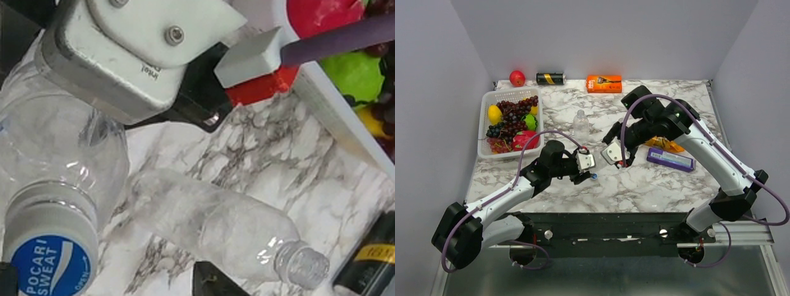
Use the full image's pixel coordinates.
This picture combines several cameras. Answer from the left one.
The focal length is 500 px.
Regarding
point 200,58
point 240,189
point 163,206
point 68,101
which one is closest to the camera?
point 200,58

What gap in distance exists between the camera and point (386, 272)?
714mm

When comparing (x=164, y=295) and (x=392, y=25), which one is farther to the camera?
(x=164, y=295)

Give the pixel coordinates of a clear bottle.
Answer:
(50, 154)

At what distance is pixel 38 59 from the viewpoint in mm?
152

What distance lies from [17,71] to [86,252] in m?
0.121

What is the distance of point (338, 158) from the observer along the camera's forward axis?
2.261ft

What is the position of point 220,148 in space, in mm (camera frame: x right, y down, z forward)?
(24, 2, 557)

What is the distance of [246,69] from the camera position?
0.151m

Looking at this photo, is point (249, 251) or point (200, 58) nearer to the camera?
point (200, 58)

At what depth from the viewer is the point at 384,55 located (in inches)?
22.42

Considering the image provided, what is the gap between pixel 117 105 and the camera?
6.26 inches

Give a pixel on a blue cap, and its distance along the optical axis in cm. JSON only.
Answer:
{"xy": [50, 265], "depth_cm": 14.4}

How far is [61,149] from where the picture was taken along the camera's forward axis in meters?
0.174

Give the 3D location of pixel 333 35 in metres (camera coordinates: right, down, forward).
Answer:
(0.036, -0.030, 0.145)

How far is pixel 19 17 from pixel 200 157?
0.346 m

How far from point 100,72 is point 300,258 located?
0.250 m

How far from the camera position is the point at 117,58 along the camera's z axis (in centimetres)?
14.6

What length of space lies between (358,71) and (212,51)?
41.5 cm
